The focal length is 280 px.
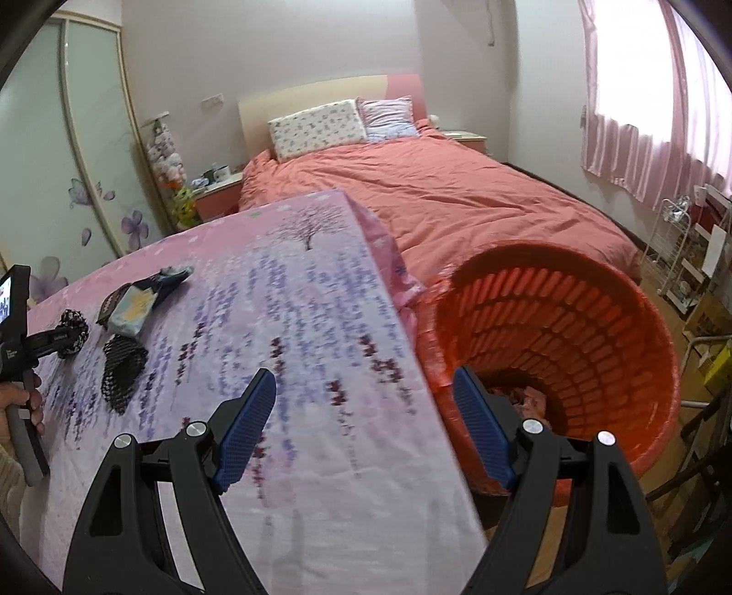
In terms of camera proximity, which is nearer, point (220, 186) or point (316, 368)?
point (316, 368)

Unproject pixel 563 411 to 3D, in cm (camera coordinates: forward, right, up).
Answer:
(32.8, 30.2, -17.4)

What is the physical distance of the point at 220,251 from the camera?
333 millimetres

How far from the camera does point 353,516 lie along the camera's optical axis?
0.370 ft

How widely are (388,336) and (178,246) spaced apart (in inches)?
14.86

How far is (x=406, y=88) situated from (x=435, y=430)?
2.470 meters

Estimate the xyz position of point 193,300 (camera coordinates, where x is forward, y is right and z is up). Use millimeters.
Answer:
(261, -184, -3)

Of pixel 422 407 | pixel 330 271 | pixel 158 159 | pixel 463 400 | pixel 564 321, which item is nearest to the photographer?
pixel 463 400

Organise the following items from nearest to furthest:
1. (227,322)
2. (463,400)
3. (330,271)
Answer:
(463,400) → (227,322) → (330,271)

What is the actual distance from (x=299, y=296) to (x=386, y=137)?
1962mm

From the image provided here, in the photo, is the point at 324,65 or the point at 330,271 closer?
the point at 330,271

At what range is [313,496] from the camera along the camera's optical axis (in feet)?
0.400

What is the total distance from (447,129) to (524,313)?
2535 millimetres

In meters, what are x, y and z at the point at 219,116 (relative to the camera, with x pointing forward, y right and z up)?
(1.616, -1.123, 1.384)

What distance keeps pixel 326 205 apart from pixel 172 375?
0.306 meters

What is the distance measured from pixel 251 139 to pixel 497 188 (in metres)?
1.740

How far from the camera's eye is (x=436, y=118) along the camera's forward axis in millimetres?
2043

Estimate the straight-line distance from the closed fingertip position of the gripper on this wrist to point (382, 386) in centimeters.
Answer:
4.8

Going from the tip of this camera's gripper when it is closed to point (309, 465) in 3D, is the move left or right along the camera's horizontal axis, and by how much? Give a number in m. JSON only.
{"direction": "left", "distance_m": 0.033}

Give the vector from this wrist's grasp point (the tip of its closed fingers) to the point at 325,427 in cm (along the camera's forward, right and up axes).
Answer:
(2.5, -2.5, -4.1)

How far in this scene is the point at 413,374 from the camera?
0.576 ft

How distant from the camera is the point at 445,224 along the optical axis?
83.3cm

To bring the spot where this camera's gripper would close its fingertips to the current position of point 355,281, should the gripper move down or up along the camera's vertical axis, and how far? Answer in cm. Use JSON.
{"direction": "up", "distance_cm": 5.1}

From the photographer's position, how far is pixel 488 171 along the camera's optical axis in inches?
47.40

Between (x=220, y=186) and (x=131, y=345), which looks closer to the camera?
(x=131, y=345)

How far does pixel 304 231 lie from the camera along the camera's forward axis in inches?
13.32

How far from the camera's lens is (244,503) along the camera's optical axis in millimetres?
118
